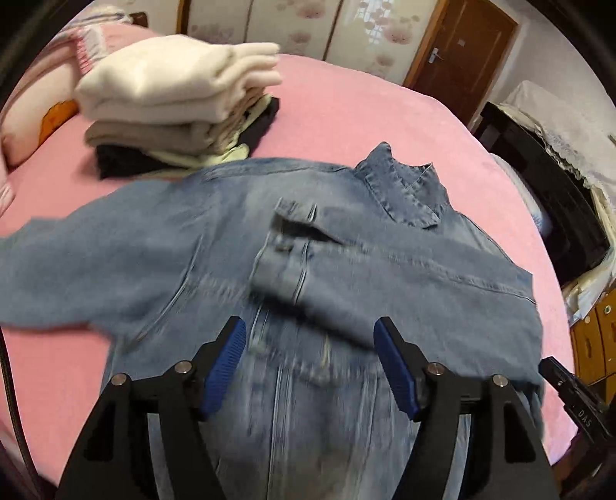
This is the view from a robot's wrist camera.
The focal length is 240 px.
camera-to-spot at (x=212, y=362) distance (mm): 70
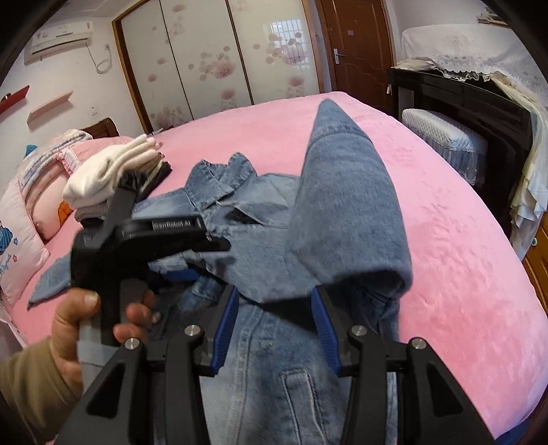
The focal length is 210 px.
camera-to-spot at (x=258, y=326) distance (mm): 195
